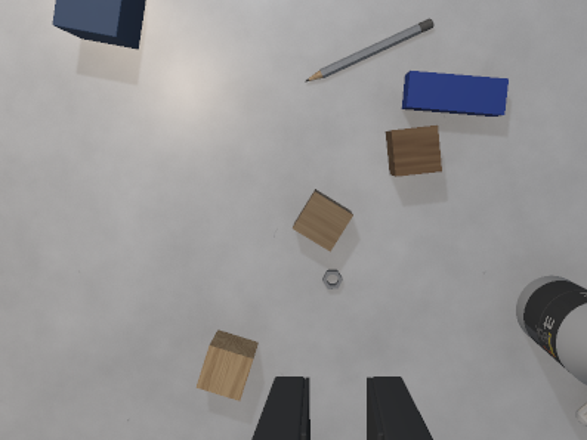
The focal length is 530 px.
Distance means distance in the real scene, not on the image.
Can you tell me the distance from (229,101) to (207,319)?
0.16 meters

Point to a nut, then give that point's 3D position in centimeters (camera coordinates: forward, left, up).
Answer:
[331, 285], at (38.9, -2.8, -4.8)

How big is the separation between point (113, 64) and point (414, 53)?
0.21 m

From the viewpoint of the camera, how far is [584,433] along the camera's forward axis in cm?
40.2

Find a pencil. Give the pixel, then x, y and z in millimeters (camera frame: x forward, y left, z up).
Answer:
(373, 49), at (365, -55, 119)

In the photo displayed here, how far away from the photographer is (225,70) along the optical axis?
1.240ft

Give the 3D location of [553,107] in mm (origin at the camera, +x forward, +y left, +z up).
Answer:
(371, -186, 81)

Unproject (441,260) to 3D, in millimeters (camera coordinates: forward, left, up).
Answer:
(389, -108, -30)

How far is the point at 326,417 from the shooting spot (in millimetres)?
409

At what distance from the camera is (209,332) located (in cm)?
40.4

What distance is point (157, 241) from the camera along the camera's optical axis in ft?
1.30

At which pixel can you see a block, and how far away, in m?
(323, 220), 0.362 m

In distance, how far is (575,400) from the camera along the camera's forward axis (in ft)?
1.31

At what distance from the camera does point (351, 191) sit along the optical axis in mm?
385

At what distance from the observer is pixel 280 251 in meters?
0.39
